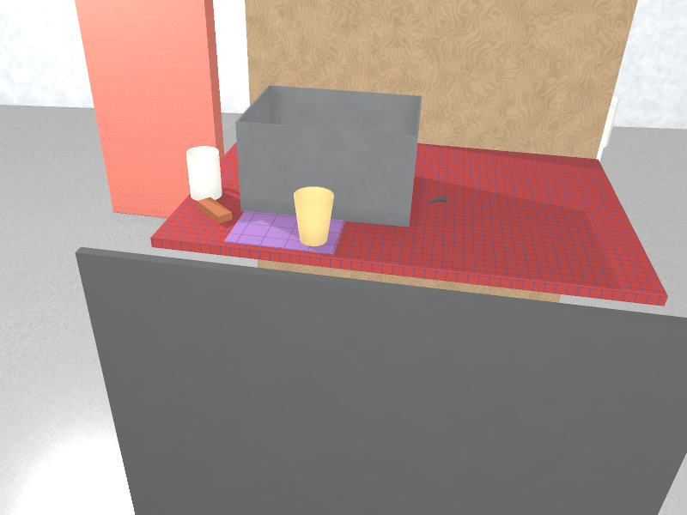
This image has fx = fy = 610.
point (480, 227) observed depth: 143 cm
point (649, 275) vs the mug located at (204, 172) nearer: Point (649, 275)
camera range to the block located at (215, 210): 142 cm
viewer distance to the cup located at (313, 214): 127 cm
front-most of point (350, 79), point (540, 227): Point (540, 227)
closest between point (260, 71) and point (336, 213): Point (336, 213)
